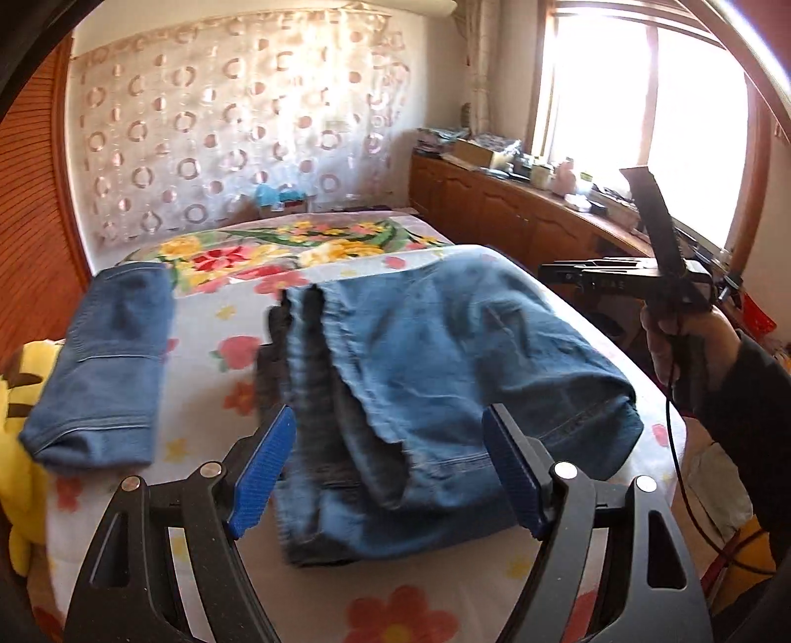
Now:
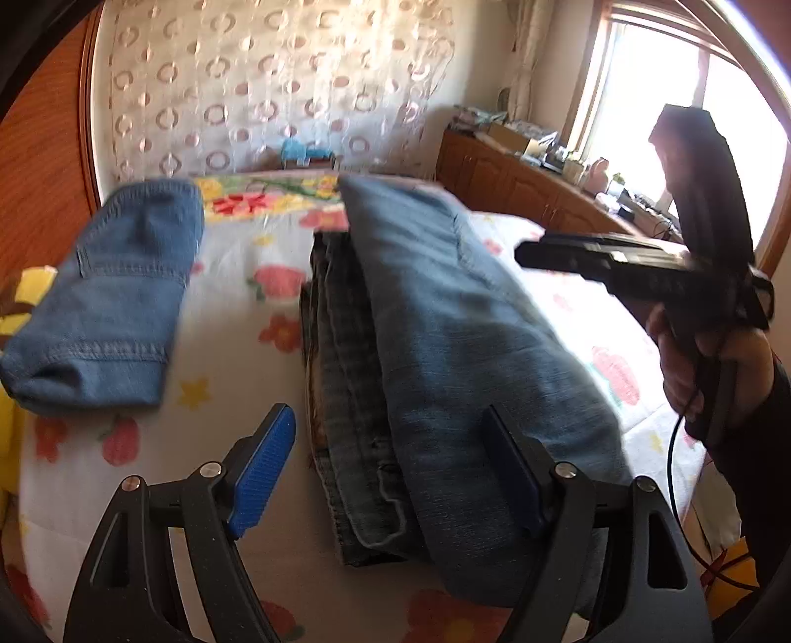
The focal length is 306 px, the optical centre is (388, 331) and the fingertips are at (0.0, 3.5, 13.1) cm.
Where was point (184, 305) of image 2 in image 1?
[163, 380]
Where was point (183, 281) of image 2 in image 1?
[160, 358]
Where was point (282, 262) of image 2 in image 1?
[241, 332]
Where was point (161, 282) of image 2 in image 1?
[142, 361]
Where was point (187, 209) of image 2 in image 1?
[158, 291]
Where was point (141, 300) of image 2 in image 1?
[128, 378]
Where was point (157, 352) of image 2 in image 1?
[145, 420]
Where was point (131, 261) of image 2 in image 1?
[116, 345]
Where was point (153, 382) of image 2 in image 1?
[145, 444]
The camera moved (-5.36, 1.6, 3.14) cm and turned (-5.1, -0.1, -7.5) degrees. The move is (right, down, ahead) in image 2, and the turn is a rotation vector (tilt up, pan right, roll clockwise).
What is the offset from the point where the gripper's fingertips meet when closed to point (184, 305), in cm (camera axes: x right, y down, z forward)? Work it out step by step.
Match in image 1: (163, 380)
Lens distortion: too large to triangulate
Depth ≈ 19.7 cm
Right of the camera ≈ -15.7 cm
Down from the camera ≈ -2.0 cm
Offset = (right, down, depth) − fingertips = (-15.7, -2.0, 19.7) − (0.0, 3.5, 13.1) = (-15.7, -5.5, 6.6) cm
Would the fingertips close on that exact spot? no
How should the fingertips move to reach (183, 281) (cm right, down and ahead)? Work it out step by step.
Match in image 1: (160, 358)
Lens distortion: too large to triangulate
Depth ≈ 19.9 cm
Right of the camera ≈ -16.1 cm
Down from the camera ≈ -4.0 cm
Offset = (right, down, depth) − fingertips = (-16.1, -4.0, 19.9) − (0.0, 3.5, 13.1) = (-16.1, -7.5, 6.8) cm
Would the fingertips close on that exact spot? no
